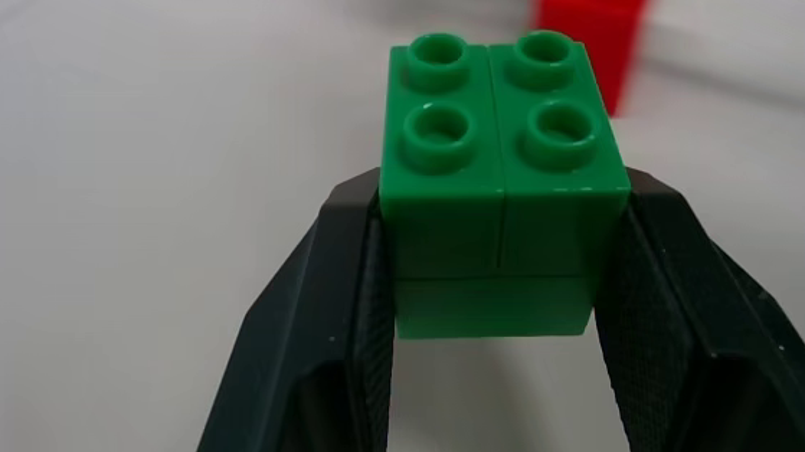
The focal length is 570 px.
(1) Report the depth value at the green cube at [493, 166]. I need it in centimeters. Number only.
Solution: 7.6
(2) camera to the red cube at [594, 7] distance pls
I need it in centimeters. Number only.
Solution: 16.2
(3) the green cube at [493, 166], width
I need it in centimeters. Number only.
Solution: 3.3
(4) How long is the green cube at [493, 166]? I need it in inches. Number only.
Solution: 1.9
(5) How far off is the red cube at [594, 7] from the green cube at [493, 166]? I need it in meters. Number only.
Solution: 0.103
